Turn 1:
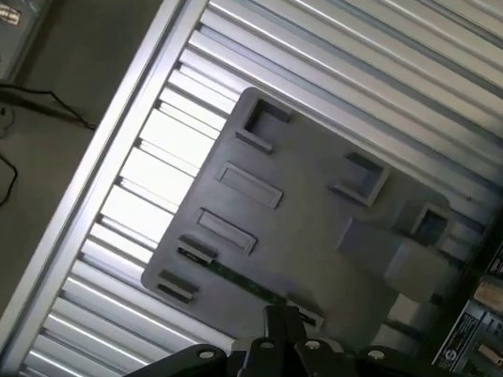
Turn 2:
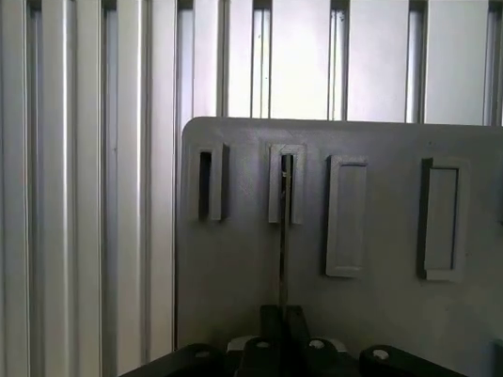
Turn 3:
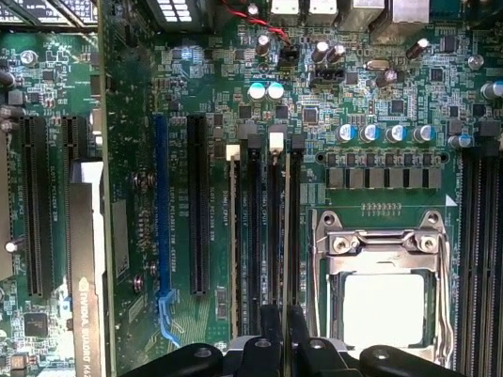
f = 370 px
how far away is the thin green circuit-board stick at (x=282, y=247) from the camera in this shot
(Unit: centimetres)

19.0

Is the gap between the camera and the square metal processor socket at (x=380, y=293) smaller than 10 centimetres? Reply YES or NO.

NO

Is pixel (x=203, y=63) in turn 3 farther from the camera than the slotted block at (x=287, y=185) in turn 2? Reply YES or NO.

YES

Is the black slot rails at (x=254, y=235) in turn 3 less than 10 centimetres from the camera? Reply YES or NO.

NO

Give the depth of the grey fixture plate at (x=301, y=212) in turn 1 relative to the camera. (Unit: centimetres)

33.6

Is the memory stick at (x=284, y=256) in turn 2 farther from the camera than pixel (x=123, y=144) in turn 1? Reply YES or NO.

NO

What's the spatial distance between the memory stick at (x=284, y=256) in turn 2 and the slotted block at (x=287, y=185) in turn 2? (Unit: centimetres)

4.0

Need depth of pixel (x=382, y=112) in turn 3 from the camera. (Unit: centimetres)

19.3

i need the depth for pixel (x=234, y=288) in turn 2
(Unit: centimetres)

18.8

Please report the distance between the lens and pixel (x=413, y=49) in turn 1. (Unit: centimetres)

34.5

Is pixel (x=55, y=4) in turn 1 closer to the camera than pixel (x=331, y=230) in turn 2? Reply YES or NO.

NO

